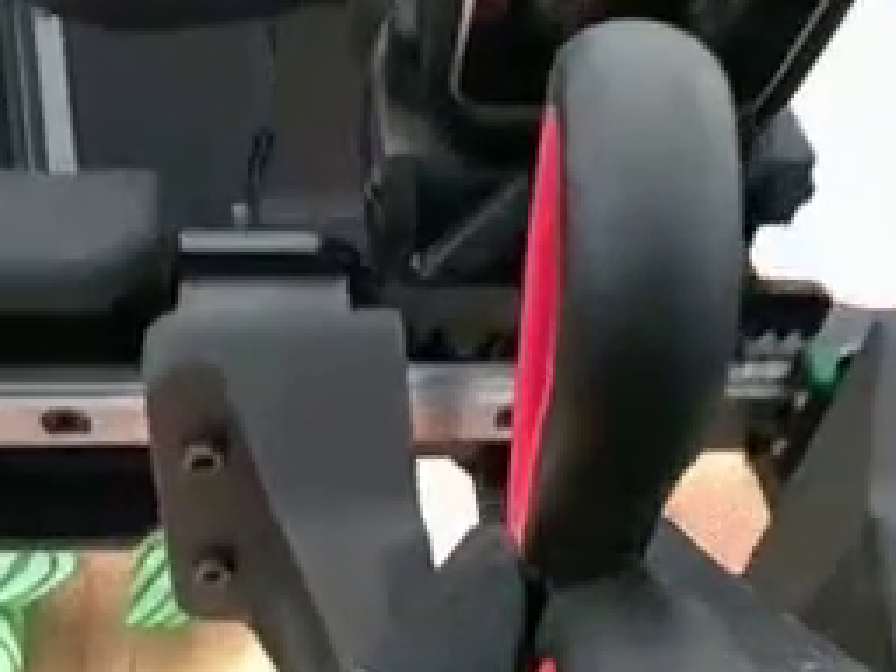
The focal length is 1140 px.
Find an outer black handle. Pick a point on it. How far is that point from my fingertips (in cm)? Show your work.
Where the fingertips would meet: pixel (560, 565), depth ≈ 10.9 cm
Outer black handle: pixel (635, 264), depth ≈ 6.9 cm
Forward = object depth - fingertip depth = 6.9 - 10.9 = -4.0 cm
Right of the fingertips ≈ 0.1 cm
Down from the fingertips ≈ -2.5 cm
Straight-line distance = √(forward² + right² + down²) = √((-4.0)² + 0.1² + (-2.5)²) = 4.7 cm
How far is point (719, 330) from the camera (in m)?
0.071
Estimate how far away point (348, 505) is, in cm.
12.7
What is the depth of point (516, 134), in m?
0.147
